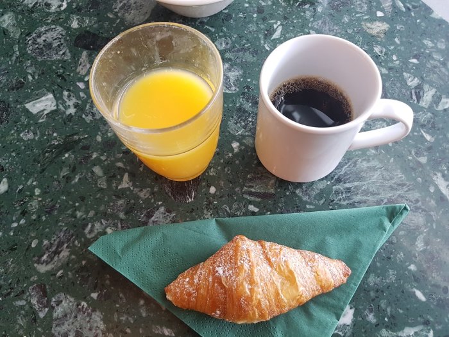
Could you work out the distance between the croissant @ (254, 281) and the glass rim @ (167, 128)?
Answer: 11.1 cm
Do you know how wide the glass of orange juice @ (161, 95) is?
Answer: 8.8 cm
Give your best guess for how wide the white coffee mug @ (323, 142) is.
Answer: 8.8 cm
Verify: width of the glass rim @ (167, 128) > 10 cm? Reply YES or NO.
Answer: NO
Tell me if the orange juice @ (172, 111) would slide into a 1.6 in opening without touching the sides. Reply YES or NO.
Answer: NO
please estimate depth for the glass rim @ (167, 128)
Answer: 36.8 cm
